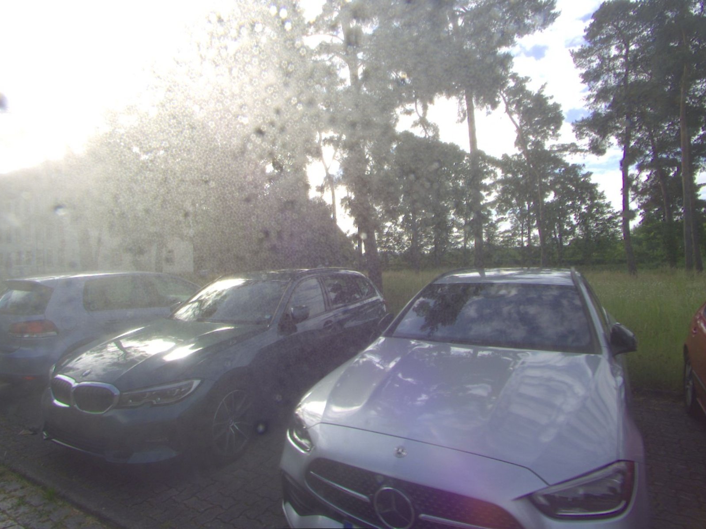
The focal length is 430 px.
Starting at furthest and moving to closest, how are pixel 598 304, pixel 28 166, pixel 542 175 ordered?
pixel 542 175 > pixel 28 166 > pixel 598 304

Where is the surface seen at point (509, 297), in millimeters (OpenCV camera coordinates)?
(1182, 241, 3368)

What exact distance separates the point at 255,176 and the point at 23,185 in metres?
15.5

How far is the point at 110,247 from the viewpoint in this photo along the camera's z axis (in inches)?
2118

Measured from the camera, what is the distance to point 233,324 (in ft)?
14.1

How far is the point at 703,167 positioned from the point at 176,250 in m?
61.3

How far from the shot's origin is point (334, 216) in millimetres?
9764

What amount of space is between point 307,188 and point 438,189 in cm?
1289

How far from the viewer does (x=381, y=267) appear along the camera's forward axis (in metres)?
14.5

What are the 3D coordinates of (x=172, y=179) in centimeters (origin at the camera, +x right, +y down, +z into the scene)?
(-1017, -459, 2384)

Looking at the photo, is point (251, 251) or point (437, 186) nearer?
point (437, 186)

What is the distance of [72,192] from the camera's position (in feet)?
65.2

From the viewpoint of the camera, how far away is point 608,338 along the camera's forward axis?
2.96 meters

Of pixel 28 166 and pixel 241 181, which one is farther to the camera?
pixel 28 166

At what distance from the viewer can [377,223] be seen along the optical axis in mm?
11851

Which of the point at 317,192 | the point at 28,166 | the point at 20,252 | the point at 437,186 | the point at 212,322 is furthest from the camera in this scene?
the point at 20,252

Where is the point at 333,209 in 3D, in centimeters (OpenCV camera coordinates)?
(-45, -118, 965)

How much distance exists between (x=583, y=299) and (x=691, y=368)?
9.02 feet

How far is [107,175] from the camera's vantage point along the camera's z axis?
27.7 metres

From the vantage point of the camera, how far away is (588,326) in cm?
303

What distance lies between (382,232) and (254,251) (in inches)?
555

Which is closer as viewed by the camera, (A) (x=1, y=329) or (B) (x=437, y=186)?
(A) (x=1, y=329)

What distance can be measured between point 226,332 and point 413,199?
46.9 metres
